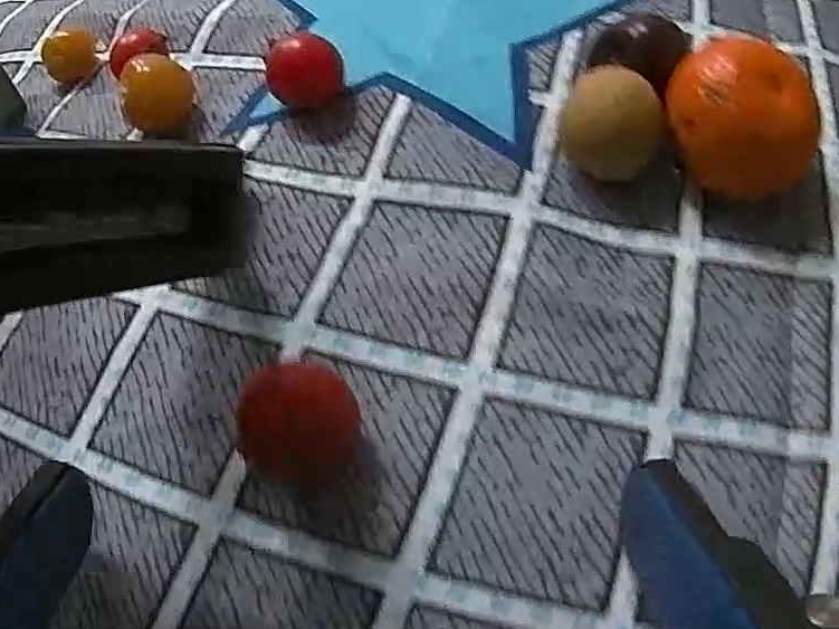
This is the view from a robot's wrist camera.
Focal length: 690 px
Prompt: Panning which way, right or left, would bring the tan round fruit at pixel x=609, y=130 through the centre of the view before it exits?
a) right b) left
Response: a)

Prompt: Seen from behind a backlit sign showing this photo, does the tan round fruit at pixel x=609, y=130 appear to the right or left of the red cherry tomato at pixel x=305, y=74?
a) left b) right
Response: a)

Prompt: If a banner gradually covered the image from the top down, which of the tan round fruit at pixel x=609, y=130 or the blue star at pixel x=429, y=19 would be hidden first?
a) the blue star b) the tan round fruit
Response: a)

